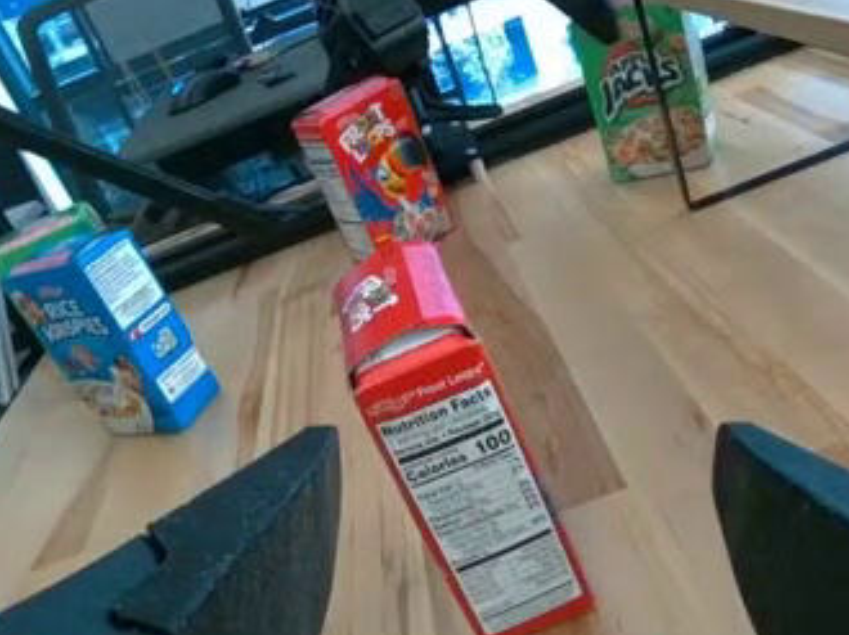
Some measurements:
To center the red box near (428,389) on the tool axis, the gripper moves 2.0 cm to the left and 4.7 cm down.
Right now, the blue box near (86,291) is 42.2 cm from the gripper tips.
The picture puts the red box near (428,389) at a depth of 23.5 cm.
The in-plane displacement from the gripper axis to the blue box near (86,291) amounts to 22.1 cm to the left and 9.6 cm down.
